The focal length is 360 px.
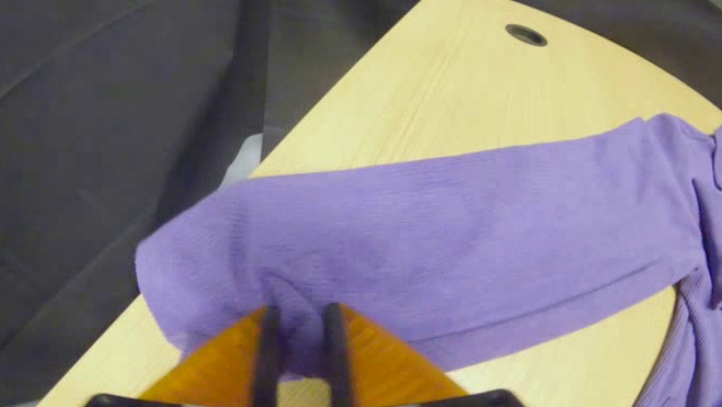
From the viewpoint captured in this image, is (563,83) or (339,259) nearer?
(339,259)

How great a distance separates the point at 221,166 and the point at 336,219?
0.899 m

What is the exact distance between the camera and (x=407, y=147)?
229 millimetres

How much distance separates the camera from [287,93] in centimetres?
94.7

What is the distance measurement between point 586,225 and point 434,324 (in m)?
0.133

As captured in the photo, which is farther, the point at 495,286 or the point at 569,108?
the point at 569,108

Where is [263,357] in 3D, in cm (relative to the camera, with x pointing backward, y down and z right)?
(-9.6, 5.4, -2.8)

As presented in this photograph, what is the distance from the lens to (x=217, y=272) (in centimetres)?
14.5

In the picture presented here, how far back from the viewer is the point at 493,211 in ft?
0.638

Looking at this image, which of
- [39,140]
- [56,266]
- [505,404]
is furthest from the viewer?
[56,266]

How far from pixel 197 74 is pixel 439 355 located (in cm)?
75.7

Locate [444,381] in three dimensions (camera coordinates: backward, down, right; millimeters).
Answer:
(-86, 57, 25)

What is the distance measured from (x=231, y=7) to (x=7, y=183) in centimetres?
62.7

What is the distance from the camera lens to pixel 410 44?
322 millimetres

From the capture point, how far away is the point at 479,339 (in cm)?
14.8

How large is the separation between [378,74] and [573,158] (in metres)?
0.179

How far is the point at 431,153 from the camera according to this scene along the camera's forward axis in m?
0.229

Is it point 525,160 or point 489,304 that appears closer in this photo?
point 489,304

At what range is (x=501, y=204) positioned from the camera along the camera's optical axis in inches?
7.80

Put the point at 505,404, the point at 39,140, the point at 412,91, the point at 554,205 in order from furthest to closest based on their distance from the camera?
the point at 39,140
the point at 412,91
the point at 554,205
the point at 505,404

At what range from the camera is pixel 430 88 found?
0.909 ft

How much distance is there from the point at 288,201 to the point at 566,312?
168mm

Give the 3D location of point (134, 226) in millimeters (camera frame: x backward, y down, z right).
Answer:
(-691, 74, -520)
